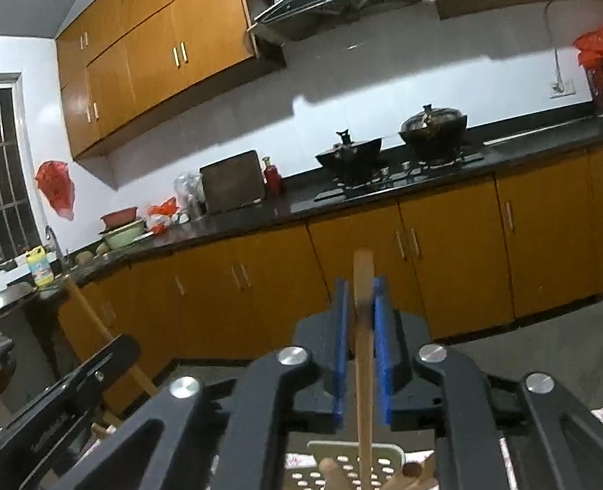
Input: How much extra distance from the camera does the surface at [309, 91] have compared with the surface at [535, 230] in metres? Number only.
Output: 0.66
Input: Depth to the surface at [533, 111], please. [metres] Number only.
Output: 1.42
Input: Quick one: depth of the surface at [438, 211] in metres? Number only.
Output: 1.23
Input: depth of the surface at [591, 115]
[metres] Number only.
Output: 1.26
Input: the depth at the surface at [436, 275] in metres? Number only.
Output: 1.31
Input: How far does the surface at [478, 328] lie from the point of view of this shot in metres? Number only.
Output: 1.34
